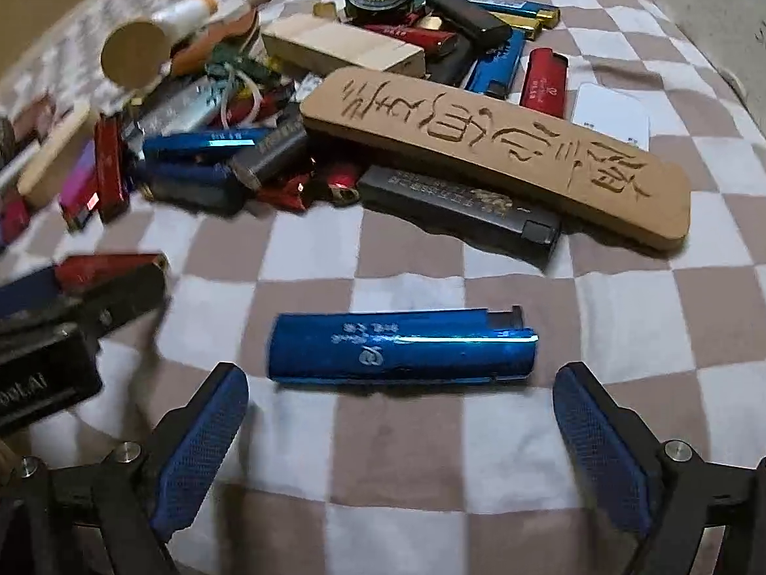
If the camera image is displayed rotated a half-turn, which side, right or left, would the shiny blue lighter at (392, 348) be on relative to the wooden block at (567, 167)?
right
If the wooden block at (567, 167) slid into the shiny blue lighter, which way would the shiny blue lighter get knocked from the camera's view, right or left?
left
